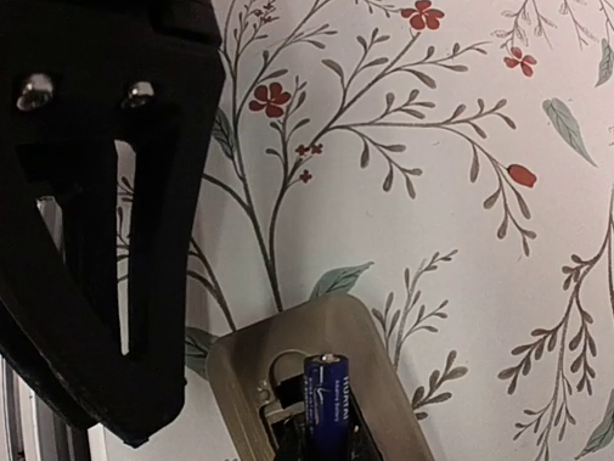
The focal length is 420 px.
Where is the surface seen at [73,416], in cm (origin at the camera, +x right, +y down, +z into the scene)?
(-5.4, 4.2, 7.8)

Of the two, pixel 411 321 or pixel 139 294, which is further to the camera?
pixel 411 321

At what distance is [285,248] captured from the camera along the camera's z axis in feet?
0.436

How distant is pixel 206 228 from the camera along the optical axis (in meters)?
0.138

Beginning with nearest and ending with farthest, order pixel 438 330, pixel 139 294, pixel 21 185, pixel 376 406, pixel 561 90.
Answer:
pixel 21 185, pixel 139 294, pixel 376 406, pixel 438 330, pixel 561 90

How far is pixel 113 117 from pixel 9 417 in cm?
13.8

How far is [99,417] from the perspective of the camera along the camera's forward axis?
63 mm

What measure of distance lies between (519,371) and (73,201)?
5.44 inches

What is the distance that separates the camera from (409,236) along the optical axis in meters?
0.130

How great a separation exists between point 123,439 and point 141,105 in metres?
0.063

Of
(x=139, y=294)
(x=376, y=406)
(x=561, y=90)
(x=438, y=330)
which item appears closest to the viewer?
(x=139, y=294)

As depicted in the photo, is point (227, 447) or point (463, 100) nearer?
point (227, 447)

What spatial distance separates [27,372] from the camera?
7.2cm

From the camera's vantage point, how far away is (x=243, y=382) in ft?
0.337

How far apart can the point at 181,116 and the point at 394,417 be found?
88 millimetres

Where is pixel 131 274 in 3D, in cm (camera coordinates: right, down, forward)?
(-3.5, 0.9, 7.8)

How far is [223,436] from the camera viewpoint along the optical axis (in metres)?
0.117

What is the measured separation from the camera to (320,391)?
87 mm

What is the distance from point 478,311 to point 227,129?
10.8 centimetres

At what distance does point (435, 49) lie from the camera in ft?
0.496

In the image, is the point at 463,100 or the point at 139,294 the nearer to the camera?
the point at 139,294

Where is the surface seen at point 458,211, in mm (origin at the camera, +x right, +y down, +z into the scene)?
(50, -6, 130)

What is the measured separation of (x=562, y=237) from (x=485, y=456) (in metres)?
0.077
